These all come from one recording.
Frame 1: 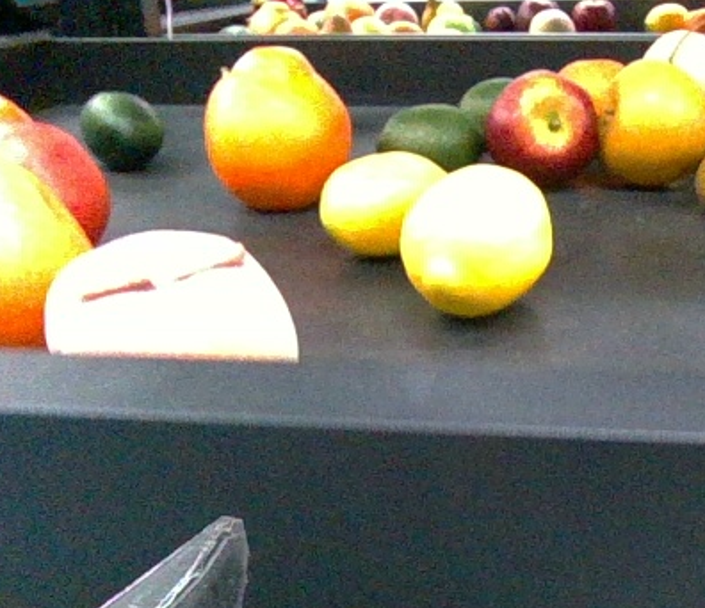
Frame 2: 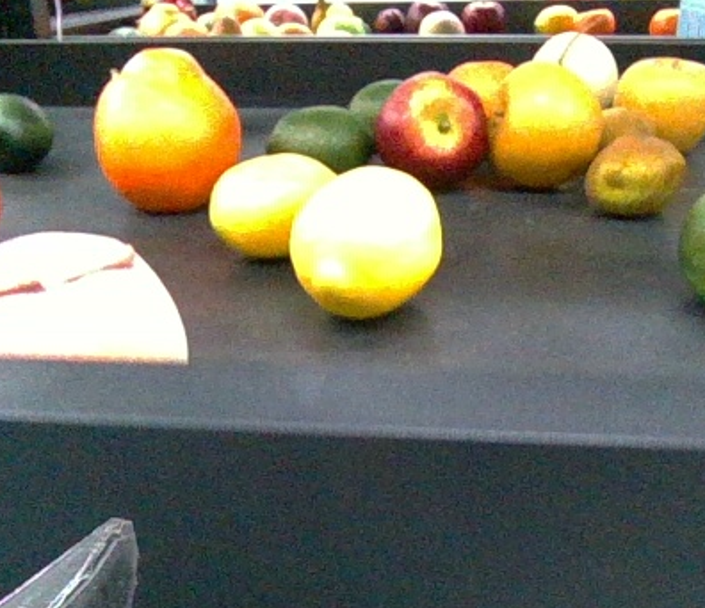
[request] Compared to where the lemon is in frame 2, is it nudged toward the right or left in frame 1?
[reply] Right.
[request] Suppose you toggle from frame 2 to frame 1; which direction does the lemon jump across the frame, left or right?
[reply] Right.
